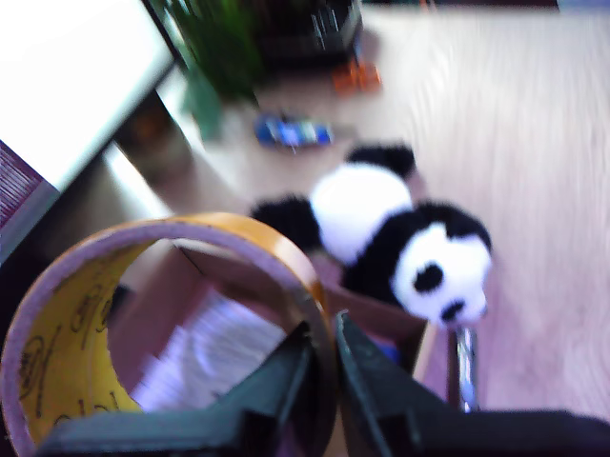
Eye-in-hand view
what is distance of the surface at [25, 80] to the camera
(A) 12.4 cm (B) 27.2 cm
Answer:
(B)
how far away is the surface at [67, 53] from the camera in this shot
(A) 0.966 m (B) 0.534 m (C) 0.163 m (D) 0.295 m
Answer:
(D)
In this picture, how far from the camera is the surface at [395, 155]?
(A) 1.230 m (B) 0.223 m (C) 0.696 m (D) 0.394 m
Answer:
(D)
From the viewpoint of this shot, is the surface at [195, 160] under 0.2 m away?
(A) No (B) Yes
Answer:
(A)
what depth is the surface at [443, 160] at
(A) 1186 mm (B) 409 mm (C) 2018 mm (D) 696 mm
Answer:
(B)
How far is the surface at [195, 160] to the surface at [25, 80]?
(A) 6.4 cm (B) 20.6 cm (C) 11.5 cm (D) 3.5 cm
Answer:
(B)
